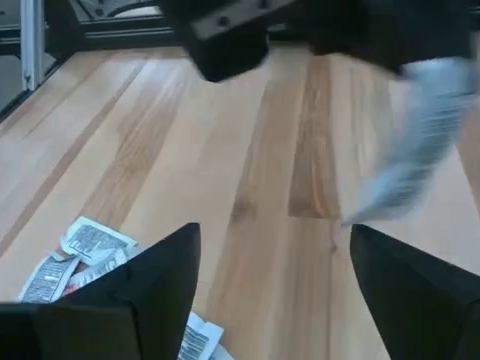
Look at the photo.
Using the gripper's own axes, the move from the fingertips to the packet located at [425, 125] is 4.6 centimeters right, 3.7 centimeters up and 0.4 centimeters forward.
